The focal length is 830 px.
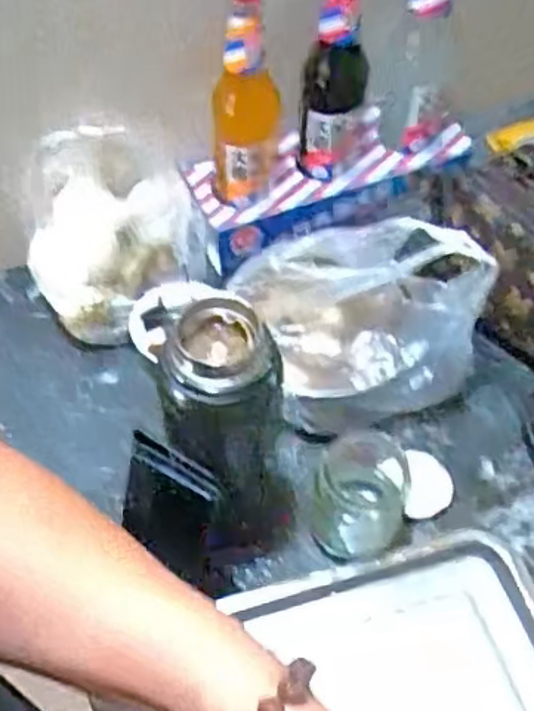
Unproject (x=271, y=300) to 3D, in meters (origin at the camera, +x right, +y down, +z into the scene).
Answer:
(0.002, -0.046, 0.765)

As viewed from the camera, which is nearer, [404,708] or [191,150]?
[404,708]

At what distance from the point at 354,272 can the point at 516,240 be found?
0.156 metres

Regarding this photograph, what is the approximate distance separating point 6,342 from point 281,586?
418 millimetres

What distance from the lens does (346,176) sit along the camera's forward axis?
90.5 centimetres

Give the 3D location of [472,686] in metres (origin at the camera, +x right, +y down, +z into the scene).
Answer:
(0.155, 0.252, 0.618)

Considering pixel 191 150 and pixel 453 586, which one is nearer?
pixel 453 586

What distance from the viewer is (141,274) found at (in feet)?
2.812

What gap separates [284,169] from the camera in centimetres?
90.7

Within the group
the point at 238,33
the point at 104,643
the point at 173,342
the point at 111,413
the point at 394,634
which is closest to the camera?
the point at 104,643

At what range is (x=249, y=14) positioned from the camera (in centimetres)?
72.9

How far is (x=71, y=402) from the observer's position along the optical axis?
0.855 meters

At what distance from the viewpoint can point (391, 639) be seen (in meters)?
0.664

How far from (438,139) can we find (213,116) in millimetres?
233

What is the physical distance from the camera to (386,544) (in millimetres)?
705

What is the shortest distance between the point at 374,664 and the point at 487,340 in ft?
1.062

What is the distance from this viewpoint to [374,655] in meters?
0.654

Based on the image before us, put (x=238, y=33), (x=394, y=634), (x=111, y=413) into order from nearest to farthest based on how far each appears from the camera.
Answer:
(x=394, y=634)
(x=238, y=33)
(x=111, y=413)

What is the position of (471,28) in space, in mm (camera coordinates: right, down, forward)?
(183, -294, 835)

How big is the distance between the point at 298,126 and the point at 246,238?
12.2cm

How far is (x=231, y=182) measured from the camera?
860 millimetres

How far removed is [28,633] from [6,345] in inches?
23.34

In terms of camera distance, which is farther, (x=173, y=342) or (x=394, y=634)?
(x=394, y=634)
